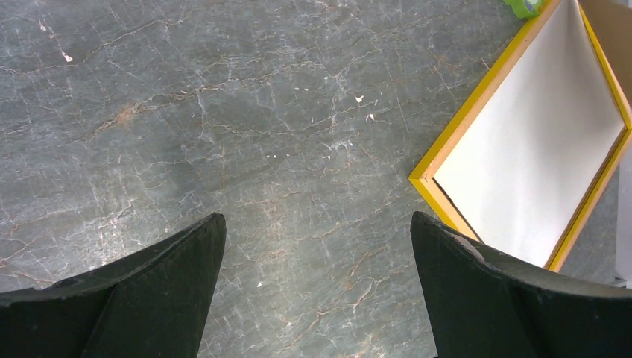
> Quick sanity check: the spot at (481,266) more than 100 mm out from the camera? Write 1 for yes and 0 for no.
0
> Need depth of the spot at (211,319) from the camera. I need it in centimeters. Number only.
31.1
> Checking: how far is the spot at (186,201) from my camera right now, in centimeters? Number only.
29.3
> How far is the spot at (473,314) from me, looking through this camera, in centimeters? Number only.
8.9
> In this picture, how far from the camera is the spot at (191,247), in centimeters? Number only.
10.9
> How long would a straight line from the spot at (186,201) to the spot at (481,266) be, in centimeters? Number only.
26.5
